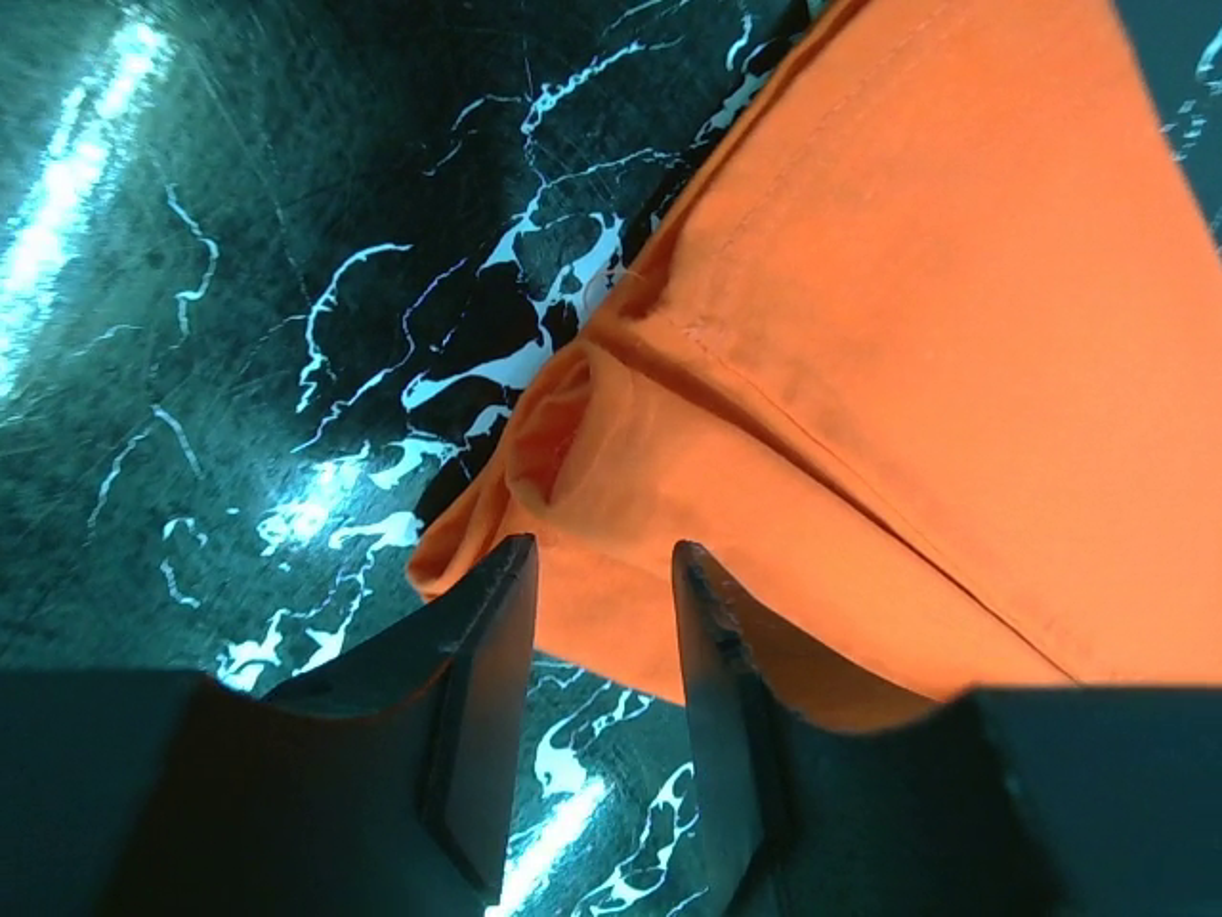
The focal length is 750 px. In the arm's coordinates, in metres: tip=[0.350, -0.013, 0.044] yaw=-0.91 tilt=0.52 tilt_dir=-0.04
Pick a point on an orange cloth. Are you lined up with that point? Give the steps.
Orange cloth: pixel (902, 367)
Where the gripper would land: (592, 542)
Offset right in the picture ≈ 0.088 m
Offset up in the picture ≈ 0.022 m
Picture right, in the arm's axes = (cos(yaw), sin(yaw)) = (cos(-0.91), sin(-0.91)) = (0.614, -0.790)
Picture up, in the arm's axes = (-sin(yaw), cos(yaw)) = (0.790, 0.614)
Move = offset right × picture right + offset up × picture up = 0.088 × (0.614, -0.790) + 0.022 × (0.790, 0.614) = (0.071, -0.056) m
New position = tip + move = (0.350, -0.013) + (0.071, -0.056) = (0.421, -0.069) m
Distance to move = √(0.071² + (-0.056)²) = 0.090 m
Lined up (within 0.02 m)? 0.090 ≥ 0.02, so no
